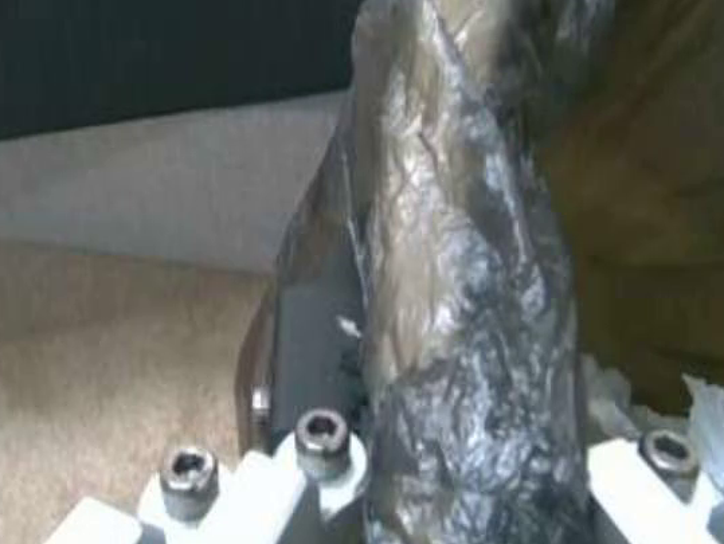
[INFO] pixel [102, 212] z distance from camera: 608 millimetres.
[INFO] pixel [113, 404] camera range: 560 millimetres.
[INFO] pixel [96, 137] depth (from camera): 545 millimetres.
